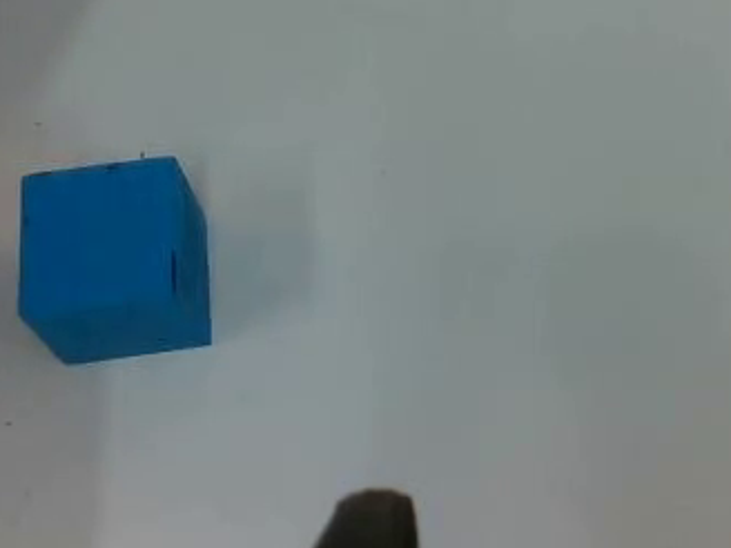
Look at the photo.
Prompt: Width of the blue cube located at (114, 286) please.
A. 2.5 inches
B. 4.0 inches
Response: A. 2.5 inches

